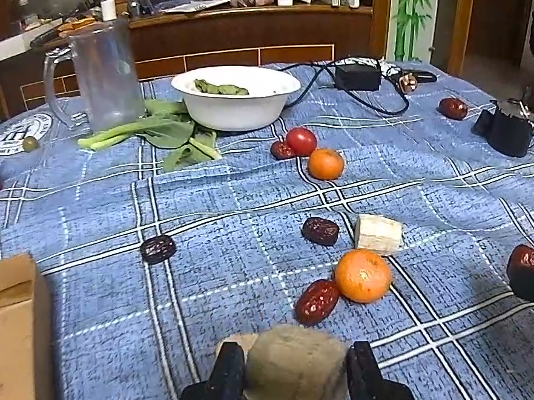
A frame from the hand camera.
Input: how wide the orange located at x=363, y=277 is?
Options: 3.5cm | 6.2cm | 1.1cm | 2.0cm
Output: 3.5cm
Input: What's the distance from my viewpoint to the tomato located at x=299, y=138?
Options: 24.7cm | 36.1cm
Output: 36.1cm
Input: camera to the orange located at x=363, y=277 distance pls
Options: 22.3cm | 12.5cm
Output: 22.3cm
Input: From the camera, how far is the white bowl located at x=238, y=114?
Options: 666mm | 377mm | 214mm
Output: 377mm
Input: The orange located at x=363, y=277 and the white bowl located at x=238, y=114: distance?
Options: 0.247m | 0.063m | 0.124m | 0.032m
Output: 0.247m
